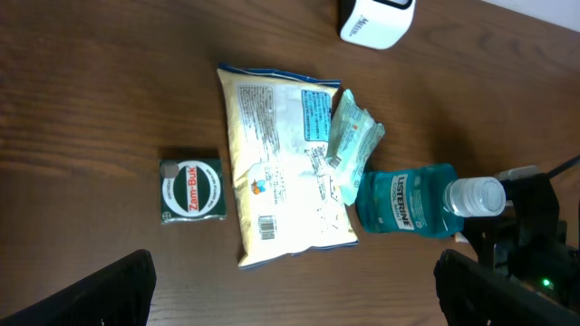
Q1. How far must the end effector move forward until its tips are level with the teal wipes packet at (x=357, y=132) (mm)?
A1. Roughly 270 millimetres ahead of the tips.

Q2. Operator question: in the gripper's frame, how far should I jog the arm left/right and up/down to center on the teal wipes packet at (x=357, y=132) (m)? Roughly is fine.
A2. You'd move 0.08 metres right and 0.05 metres down.

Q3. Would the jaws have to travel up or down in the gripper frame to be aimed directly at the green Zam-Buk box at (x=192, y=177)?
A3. Shift down.

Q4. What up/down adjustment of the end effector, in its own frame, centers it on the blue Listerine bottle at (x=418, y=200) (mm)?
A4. Move the gripper 88 millimetres down.

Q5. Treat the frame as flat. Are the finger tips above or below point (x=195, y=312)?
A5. In the frame, the finger tips are above point (x=195, y=312).

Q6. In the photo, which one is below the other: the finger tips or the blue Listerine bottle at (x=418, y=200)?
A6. The finger tips appear below the blue Listerine bottle at (x=418, y=200) in the photo.

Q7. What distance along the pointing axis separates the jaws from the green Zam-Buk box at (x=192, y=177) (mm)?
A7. 186 millimetres in the pointing direction.

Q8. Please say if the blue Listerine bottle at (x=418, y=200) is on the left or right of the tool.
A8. It's right for the blue Listerine bottle at (x=418, y=200).

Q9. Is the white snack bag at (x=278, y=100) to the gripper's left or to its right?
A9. Should be left.

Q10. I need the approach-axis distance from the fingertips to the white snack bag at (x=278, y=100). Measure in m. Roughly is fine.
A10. Still 0.22 metres.

